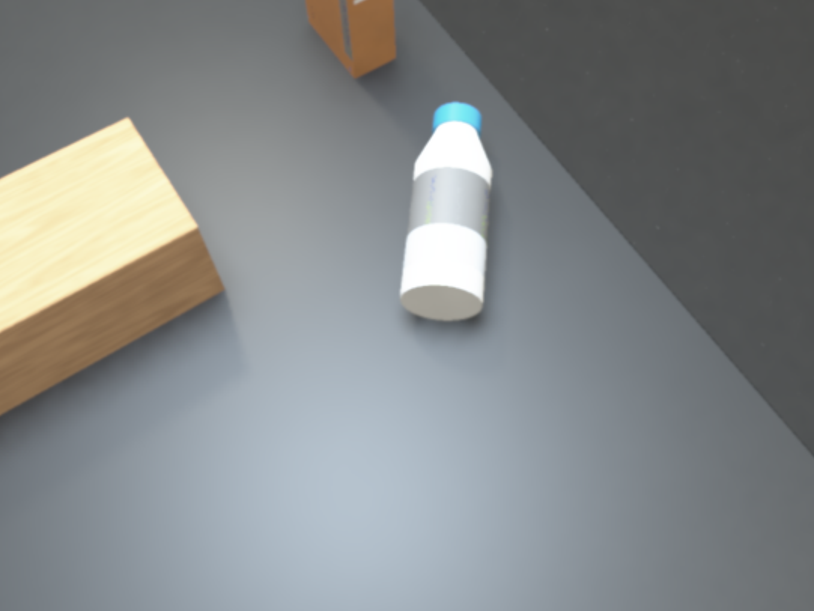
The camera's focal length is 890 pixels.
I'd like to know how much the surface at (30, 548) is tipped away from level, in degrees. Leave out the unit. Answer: 0
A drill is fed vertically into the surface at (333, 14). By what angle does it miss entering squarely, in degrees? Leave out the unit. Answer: 90
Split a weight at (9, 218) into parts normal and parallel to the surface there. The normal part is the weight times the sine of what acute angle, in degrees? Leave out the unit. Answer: 90
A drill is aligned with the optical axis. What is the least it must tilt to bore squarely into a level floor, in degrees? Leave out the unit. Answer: 26
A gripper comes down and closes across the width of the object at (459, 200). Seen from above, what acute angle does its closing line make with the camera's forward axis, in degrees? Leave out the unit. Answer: 84
